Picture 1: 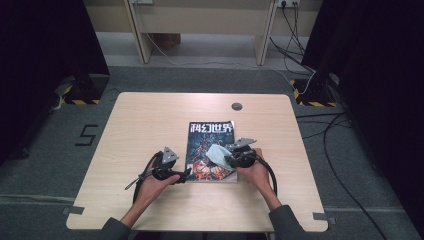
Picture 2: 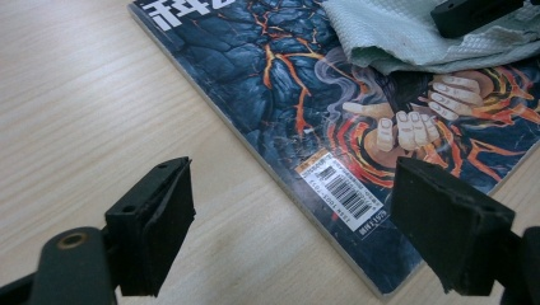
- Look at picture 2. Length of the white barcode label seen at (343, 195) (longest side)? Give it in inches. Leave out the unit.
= 1.5
